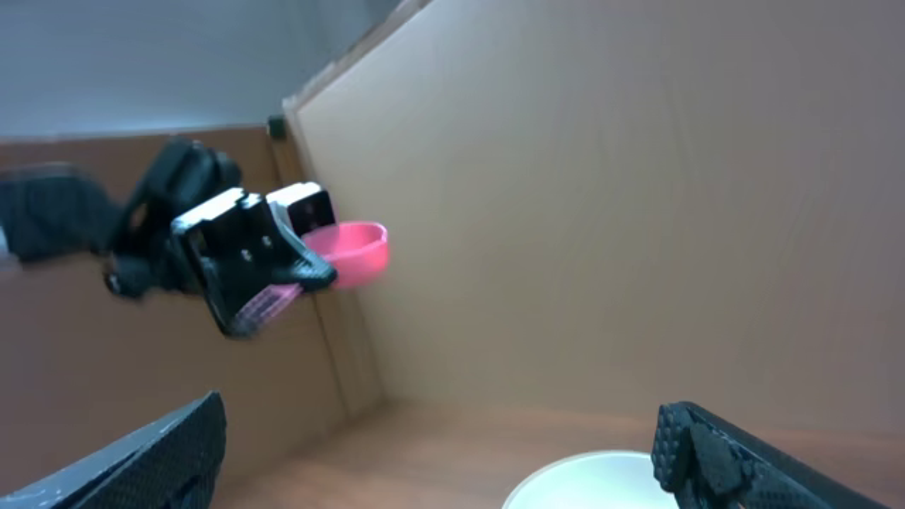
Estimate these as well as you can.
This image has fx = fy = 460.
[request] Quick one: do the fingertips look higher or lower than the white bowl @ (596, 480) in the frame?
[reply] The fingertips are higher in the frame.
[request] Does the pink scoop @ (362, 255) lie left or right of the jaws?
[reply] Easy: left.
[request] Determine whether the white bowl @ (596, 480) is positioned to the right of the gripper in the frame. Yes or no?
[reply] yes
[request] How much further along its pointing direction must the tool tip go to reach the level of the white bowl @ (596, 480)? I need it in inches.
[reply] 9.3 inches from the fingertips.
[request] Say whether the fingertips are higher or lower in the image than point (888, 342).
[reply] The fingertips are lower in the image.
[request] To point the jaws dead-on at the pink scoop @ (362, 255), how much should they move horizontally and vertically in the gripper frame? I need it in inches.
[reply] It's 2.7 inches left and 3.1 inches down in the gripper's frame.
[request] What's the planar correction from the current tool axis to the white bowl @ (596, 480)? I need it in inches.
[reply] To line the gripper up with the white bowl @ (596, 480) in its own frame, it should move 5.5 inches right and 12.1 inches down.
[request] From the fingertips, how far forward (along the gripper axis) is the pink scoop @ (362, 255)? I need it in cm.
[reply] The pink scoop @ (362, 255): 25.4 centimeters.
